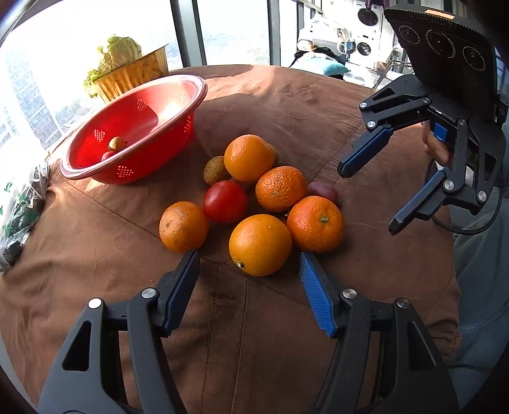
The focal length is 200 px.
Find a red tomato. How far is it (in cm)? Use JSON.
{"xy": [225, 201], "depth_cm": 12.9}
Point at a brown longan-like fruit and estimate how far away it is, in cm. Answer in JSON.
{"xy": [215, 169], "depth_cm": 15.8}
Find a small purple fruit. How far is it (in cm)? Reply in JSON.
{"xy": [321, 191], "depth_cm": 14.6}
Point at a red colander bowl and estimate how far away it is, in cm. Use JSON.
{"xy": [178, 92], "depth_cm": 22.5}
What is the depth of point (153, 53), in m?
0.304
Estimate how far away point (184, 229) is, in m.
0.119
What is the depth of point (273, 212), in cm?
13.7
